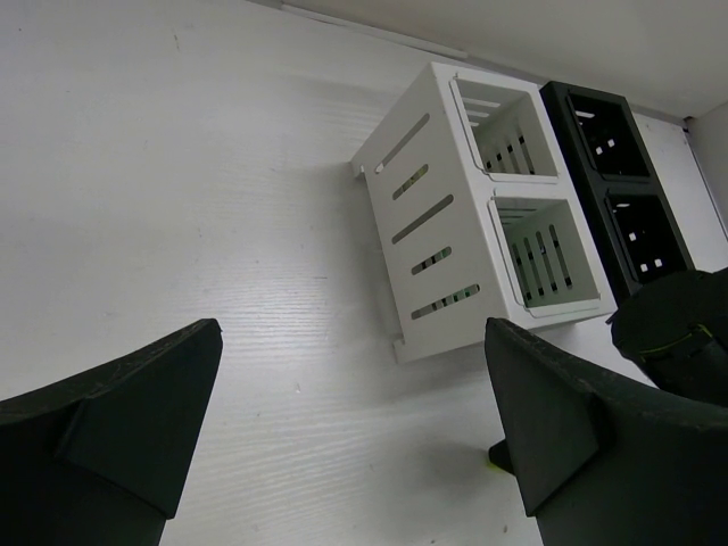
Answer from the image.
The white bin at pixel (486, 238) sideways from the fingers: how far?
a) left: 79 millimeters
b) right: 79 millimeters
-> b
From the fingertips, how far forward (along the gripper axis) is the white bin at pixel (486, 238)?
a) 233 millimeters
b) 499 millimeters
c) 109 millimeters
-> c
